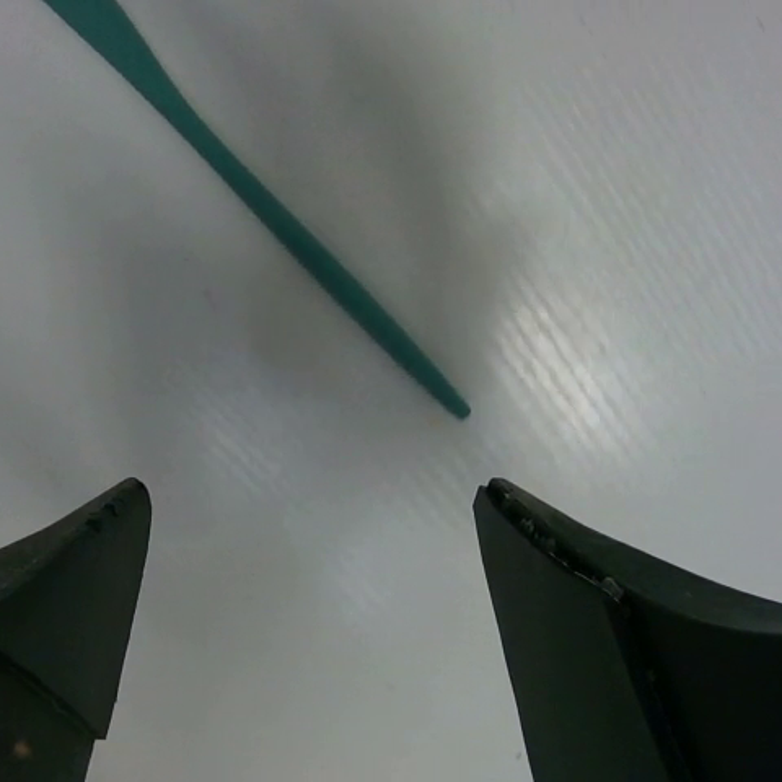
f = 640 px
Query: how far r the fingers from the teal handle located at (101, 23)
I need it in cm. Return JSON.
Result: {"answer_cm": 13.9}
